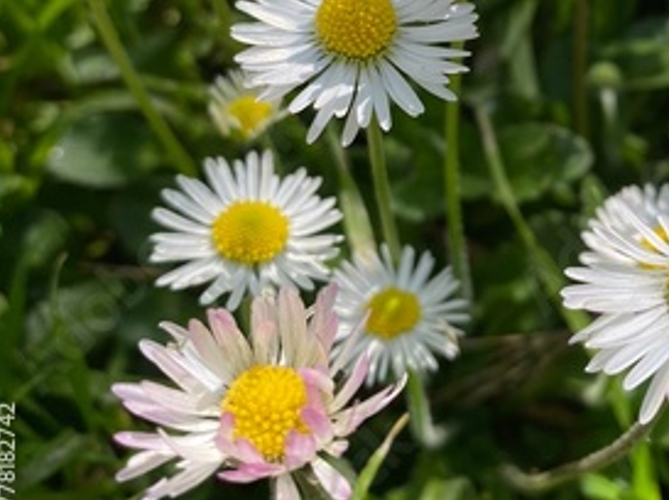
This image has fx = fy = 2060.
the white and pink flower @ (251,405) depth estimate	15.7 centimeters
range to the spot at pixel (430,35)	17.2 centimeters
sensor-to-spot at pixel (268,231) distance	18.5 centimeters
